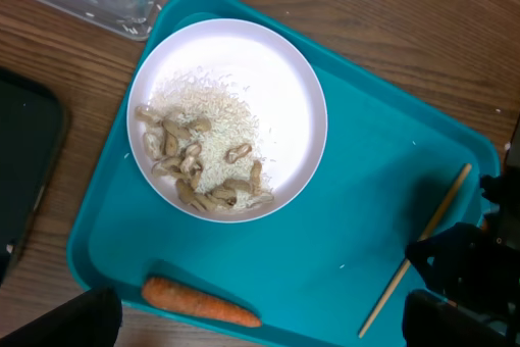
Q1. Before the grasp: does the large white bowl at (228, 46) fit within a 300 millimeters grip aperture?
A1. yes

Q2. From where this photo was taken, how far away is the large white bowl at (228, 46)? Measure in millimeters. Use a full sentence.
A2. The large white bowl at (228, 46) sits 309 millimeters from the camera.

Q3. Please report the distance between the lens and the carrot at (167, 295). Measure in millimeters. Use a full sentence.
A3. The carrot at (167, 295) is at a depth of 308 millimeters.

